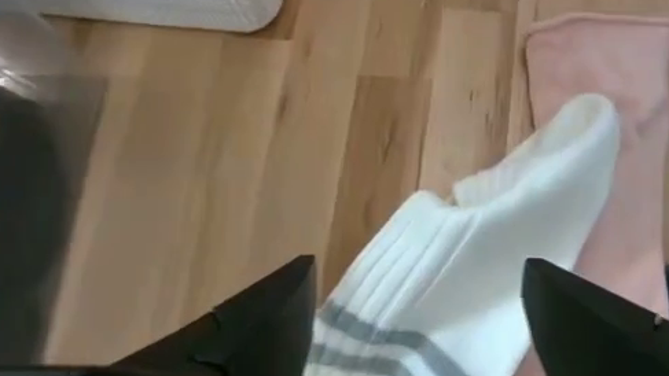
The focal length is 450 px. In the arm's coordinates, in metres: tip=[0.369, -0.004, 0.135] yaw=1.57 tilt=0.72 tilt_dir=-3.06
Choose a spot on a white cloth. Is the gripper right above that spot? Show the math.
White cloth: pixel (422, 341)
Going straight down, the gripper lands at: (420, 328)
Error right in the picture ~ 0.001 m
Error up in the picture ~ -0.005 m
Picture right, in the arm's axes = (cos(yaw), sin(yaw)) = (cos(1.57), sin(1.57)) = (0.001, 1.000)
Picture up, in the arm's axes = (-sin(yaw), cos(yaw)) = (-1.000, 0.001)
Move = error right * picture right + error up * picture up = 0.001 * (0.001, 1.000) + (-0.005) * (-1.000, 0.001) = (0.005, 0.001) m
New position = tip + move = (0.369, -0.004) + (0.005, 0.001) = (0.374, -0.003) m
Length of the move = sqrt(0.005**2 + 0.001**2) = 0.005 m
Lined up (within 0.02 m)? 0.005 < 0.02, so yes
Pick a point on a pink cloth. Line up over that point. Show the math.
Pink cloth: pixel (595, 54)
Going straight down, the gripper lands at: (420, 328)
Error right in the picture ~ 0.109 m
Error up in the picture ~ 0.159 m
Picture right, in the arm's axes = (cos(yaw), sin(yaw)) = (cos(1.57), sin(1.57)) = (0.001, 1.000)
Picture up, in the arm's axes = (-sin(yaw), cos(yaw)) = (-1.000, 0.001)
Move = error right * picture right + error up * picture up = 0.109 * (0.001, 1.000) + 0.159 * (-1.000, 0.001) = (-0.159, 0.109) m
New position = tip + move = (0.369, -0.004) + (-0.159, 0.109) = (0.210, 0.105) m
Length of the move = sqrt((-0.159)**2 + 0.109**2) = 0.193 m
Lined up already (within 0.02 m)? 0.193 >= 0.02, so no
